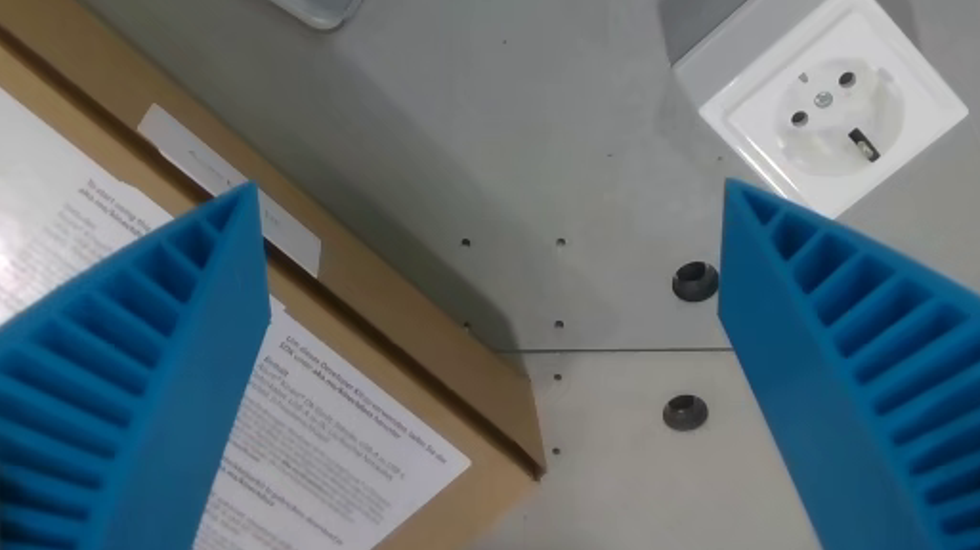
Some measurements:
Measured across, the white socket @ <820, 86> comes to 6 centimeters.
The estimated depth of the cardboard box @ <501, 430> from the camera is 41 centimeters.
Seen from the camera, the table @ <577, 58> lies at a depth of 41 centimeters.
